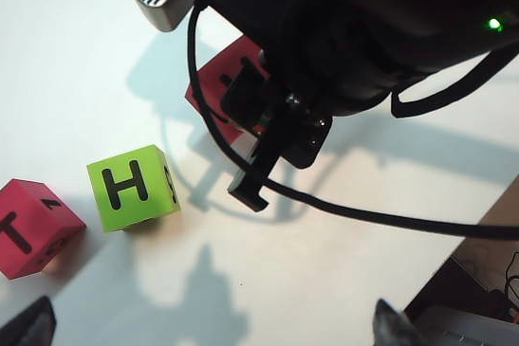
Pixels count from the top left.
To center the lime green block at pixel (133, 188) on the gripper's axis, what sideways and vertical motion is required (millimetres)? left by 80mm; down by 101mm
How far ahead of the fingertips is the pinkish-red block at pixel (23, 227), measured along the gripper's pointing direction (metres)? 0.171m
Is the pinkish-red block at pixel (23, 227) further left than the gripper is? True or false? true
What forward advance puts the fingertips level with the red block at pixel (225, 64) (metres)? 0.209m
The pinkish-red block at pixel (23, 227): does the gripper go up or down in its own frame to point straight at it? down
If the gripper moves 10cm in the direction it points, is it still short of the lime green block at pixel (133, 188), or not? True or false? true
